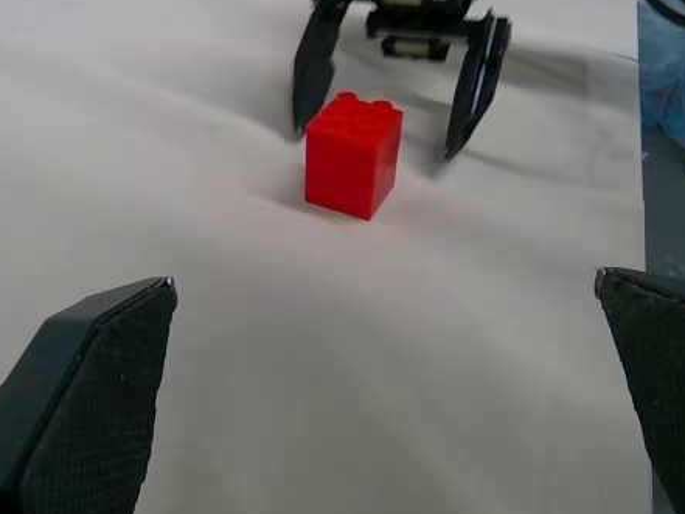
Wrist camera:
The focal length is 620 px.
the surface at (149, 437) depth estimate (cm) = 8.7
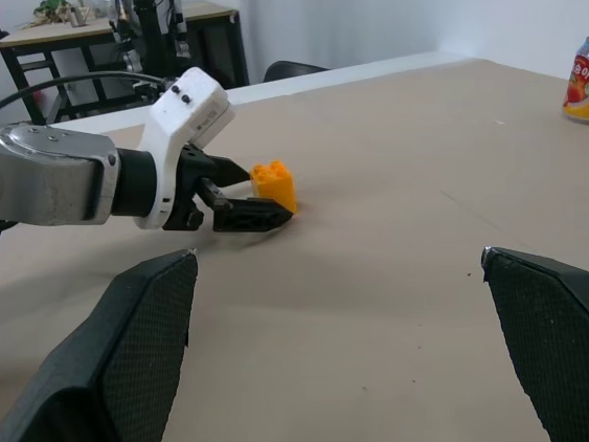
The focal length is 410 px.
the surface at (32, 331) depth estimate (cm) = 27.4
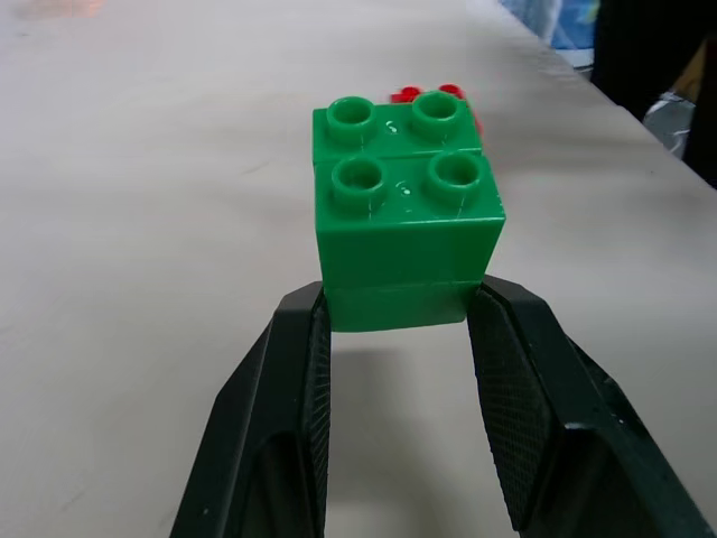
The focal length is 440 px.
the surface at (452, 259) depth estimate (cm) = 8.4
